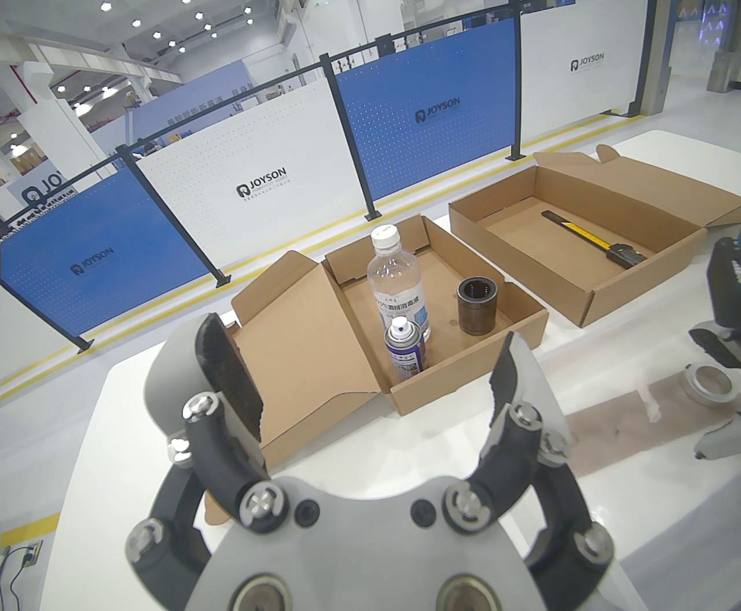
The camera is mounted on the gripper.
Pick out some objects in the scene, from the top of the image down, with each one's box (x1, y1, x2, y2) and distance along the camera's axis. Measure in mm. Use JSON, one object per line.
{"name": "blue white barrier panel", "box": [337, 19, 515, 200], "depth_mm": 2097}
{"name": "open cardboard box", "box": [449, 145, 741, 326], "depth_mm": 372}
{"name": "blue white barrier panel", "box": [0, 170, 208, 336], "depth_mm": 2079}
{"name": "open cardboard box", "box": [232, 216, 548, 466], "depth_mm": 415}
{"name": "clear plastic bottle", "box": [367, 224, 430, 341], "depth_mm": 319}
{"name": "dark metal cylinder", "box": [457, 277, 498, 336], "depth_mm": 379}

